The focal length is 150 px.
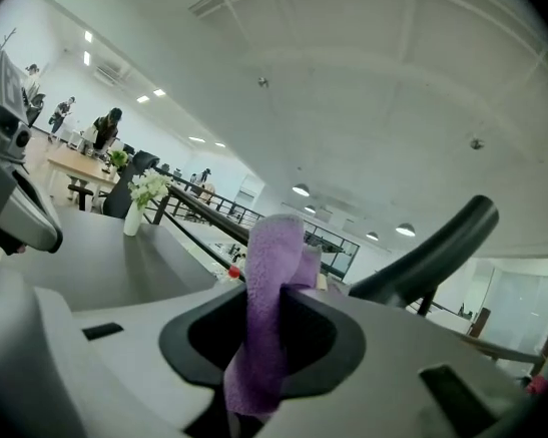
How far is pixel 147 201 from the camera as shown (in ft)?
1.734

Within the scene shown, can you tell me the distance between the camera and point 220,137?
9.921ft

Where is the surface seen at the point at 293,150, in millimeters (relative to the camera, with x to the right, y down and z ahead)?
(549, -1902, 3951)

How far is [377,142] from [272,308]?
137.62 inches

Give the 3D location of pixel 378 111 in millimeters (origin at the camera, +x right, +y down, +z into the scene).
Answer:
(1771, -1742, 1880)

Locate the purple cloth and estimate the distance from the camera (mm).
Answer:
[266, 286], 97 mm

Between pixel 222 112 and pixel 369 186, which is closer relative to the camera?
pixel 222 112

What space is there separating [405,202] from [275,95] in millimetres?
4301

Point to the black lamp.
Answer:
[435,252]

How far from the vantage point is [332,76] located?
5.528ft

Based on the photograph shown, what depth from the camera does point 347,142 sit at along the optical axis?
112.54 inches

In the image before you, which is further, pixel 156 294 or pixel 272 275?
pixel 156 294

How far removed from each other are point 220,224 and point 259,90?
2.857m

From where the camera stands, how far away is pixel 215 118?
2.526 metres

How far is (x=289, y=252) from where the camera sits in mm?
105

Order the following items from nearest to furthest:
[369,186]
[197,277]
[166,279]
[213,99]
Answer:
[166,279] → [197,277] → [213,99] → [369,186]

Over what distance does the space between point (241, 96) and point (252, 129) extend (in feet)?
2.983

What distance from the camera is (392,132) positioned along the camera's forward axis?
81.79 inches

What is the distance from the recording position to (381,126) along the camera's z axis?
2100 millimetres
